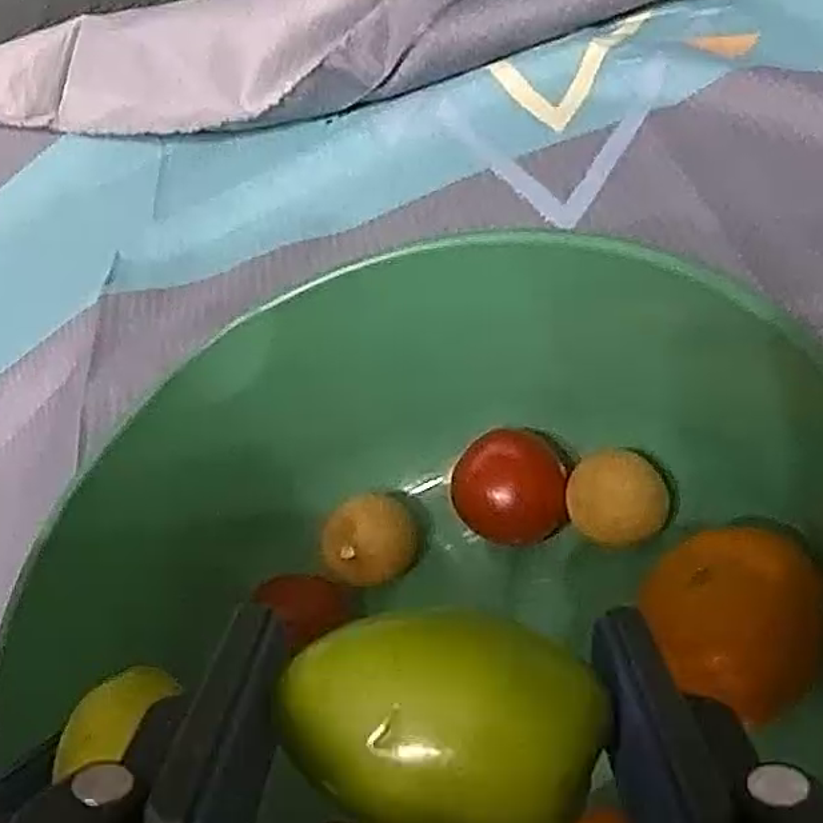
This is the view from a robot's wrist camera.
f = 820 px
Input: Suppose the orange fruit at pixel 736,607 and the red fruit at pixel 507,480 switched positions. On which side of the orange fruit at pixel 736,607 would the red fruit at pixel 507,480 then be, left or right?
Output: Right
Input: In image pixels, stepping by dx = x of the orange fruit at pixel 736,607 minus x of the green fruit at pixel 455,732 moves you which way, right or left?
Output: Right
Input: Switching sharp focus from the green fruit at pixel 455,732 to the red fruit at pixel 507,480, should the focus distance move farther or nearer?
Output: Farther
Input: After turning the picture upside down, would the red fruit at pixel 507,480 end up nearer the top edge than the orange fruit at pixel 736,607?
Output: No
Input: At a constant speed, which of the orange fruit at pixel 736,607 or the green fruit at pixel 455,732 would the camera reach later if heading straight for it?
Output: The orange fruit
